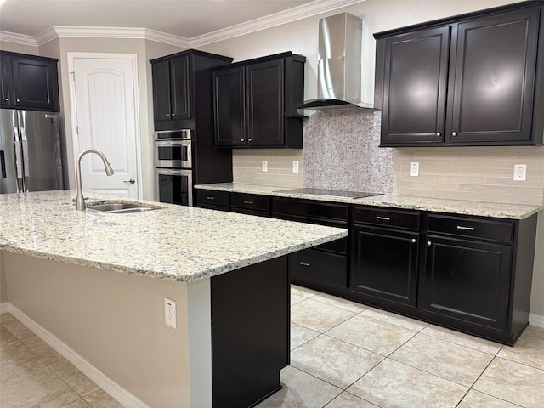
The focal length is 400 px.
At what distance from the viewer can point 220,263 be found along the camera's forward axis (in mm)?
1389

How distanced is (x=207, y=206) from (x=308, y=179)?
1.14 m

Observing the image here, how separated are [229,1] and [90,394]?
3418 millimetres

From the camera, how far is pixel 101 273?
6.61ft

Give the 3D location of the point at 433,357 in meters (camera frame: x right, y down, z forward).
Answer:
(0.99, 0.94, 2.47)

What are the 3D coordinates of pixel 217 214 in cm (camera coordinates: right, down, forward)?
(-33, 6, 247)

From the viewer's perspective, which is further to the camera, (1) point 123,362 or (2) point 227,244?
(1) point 123,362

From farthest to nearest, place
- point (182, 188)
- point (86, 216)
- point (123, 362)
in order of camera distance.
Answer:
1. point (182, 188)
2. point (86, 216)
3. point (123, 362)

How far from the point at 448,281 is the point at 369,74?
1.89 metres

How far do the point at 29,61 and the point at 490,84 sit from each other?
473cm

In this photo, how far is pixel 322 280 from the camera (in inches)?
139

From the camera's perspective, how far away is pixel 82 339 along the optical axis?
2.29 meters

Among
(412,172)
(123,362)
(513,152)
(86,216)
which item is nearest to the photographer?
(123,362)

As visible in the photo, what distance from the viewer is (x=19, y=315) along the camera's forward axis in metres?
2.96

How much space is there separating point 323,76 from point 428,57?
0.92 meters

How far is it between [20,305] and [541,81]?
3.85m

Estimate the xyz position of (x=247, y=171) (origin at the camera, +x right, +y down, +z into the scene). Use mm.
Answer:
(-286, -386, 4766)

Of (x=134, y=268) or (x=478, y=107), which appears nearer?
(x=134, y=268)

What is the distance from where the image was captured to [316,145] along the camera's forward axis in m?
4.04

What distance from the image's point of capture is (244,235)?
1.86 meters

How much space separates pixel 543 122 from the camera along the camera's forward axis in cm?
265

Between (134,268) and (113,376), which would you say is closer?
(134,268)

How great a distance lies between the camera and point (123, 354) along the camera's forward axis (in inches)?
77.6
